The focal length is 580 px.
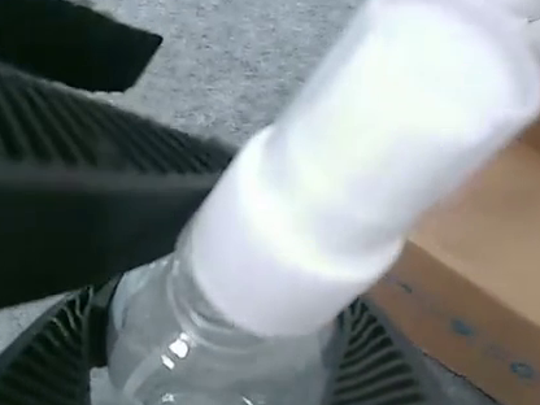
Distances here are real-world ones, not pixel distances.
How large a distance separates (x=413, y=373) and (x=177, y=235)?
44mm

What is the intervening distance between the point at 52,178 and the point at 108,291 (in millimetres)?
56

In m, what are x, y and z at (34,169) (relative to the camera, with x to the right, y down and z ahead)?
(-0.025, -0.003, 0.060)

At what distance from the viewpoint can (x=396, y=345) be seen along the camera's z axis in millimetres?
103

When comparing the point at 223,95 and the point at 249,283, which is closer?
the point at 249,283

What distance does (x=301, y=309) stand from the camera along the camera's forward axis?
80 millimetres

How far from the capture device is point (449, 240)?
281mm

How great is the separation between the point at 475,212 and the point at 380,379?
0.218 meters

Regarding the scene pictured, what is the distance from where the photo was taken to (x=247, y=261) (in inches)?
2.99

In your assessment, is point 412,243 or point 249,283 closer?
point 249,283

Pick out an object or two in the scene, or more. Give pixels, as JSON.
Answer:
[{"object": "clear bottle", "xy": [174, 371]}]

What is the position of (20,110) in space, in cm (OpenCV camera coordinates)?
(-2.9, -1.1, 6.5)

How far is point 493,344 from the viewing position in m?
0.213

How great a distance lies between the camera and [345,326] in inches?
4.35

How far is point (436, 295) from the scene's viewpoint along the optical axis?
0.216 meters

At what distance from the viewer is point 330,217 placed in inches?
2.85

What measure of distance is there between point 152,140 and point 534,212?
0.879 ft

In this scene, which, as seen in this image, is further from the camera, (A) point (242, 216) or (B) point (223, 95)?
(B) point (223, 95)
